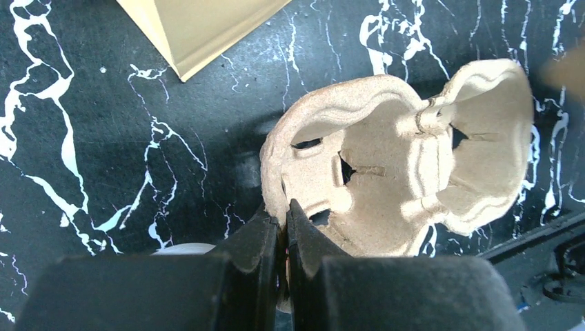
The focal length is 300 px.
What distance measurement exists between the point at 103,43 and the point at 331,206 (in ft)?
0.504

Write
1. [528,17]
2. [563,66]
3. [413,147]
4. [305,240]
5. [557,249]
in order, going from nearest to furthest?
1. [305,240]
2. [413,147]
3. [528,17]
4. [563,66]
5. [557,249]

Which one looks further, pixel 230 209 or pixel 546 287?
pixel 546 287

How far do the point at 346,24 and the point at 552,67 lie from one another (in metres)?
0.208

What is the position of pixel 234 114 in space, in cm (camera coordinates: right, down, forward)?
(-3.1, -3.3, 17.9)

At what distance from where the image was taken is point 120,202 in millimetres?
167

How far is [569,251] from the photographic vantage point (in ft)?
1.025

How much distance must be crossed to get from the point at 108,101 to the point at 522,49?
0.311 metres

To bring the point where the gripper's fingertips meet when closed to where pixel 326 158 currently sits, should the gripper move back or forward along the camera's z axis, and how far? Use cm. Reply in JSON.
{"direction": "forward", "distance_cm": 3.4}

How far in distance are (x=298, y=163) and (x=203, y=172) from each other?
5.8 centimetres

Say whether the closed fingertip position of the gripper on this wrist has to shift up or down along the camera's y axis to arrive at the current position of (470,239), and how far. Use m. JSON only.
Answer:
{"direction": "down", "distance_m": 0.046}

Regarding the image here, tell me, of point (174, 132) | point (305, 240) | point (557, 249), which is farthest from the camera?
point (557, 249)

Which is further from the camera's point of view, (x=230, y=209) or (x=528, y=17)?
(x=528, y=17)

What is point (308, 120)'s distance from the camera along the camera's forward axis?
0.385 feet

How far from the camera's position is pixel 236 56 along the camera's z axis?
0.570 ft

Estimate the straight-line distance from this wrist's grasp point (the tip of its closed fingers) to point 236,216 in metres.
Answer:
0.053

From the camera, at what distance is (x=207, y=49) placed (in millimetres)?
167

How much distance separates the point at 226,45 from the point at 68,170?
10.9 centimetres

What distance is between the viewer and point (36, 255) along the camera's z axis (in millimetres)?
158

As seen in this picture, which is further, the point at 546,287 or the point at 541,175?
the point at 546,287

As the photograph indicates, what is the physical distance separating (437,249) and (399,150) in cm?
14.5

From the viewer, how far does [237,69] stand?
0.175 meters

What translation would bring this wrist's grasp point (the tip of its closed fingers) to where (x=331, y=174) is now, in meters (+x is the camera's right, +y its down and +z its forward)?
(0.030, -0.014, 0.037)

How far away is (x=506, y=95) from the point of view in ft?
0.606

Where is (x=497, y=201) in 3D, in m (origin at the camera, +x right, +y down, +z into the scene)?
(0.139, 0.022, 0.195)

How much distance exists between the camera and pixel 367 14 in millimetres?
196

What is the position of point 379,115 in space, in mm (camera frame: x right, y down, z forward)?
(47, -27, 151)
